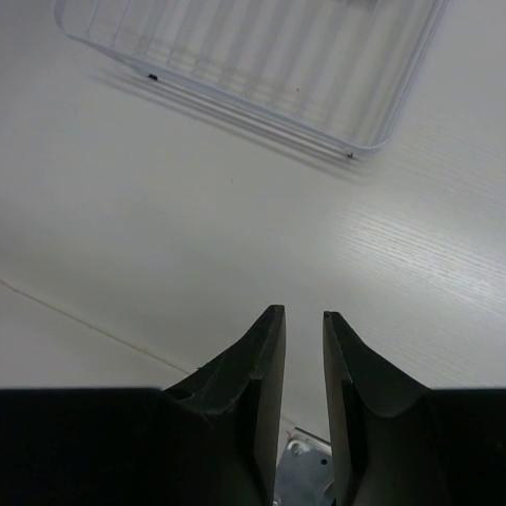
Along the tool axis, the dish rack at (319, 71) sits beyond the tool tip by 14 inches.
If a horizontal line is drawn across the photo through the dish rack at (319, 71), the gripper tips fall below it.
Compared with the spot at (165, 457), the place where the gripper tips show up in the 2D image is higher.
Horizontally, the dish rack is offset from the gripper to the right.
